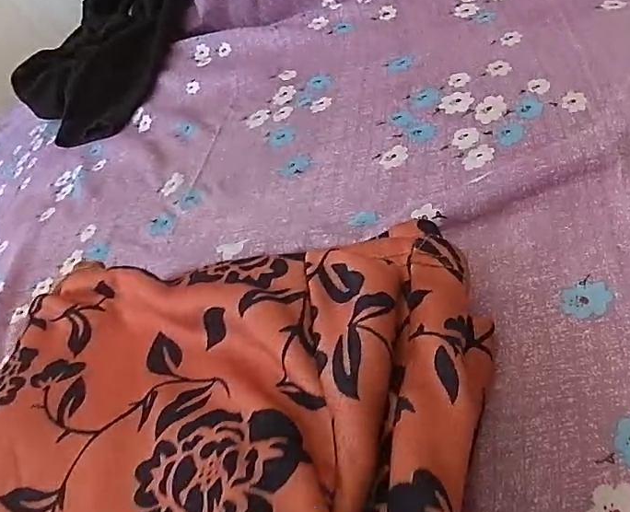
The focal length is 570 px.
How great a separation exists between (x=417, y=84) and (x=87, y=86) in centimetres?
40.2

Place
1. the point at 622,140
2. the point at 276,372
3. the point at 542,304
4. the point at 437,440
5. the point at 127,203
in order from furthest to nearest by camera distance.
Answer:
the point at 127,203 → the point at 622,140 → the point at 542,304 → the point at 276,372 → the point at 437,440

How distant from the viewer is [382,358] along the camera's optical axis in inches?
7.10

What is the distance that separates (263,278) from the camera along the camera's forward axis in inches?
9.05

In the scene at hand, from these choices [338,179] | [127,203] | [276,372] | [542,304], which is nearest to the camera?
[276,372]

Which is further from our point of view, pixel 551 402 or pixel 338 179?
pixel 338 179

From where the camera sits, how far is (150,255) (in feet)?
1.386

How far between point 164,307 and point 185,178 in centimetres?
26.6

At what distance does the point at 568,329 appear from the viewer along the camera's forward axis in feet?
0.772

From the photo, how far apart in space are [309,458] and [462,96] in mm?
320

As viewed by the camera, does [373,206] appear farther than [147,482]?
Yes

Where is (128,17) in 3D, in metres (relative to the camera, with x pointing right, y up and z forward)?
(-0.207, 0.302, 0.621)

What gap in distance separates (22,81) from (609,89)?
2.288 feet

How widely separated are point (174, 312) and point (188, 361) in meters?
0.029

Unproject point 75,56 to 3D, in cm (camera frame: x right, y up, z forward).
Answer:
(-31.2, 29.4, 70.4)

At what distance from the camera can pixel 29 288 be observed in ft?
1.598

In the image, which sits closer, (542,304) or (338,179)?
(542,304)

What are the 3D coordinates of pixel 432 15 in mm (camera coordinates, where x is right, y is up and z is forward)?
(114, 225, 483)

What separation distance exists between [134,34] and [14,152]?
0.307 meters

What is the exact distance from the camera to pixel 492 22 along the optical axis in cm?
43.8

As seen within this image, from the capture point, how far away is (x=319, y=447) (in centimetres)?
16.7

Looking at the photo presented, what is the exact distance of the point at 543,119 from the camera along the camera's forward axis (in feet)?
1.140

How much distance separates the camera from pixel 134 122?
0.594 meters
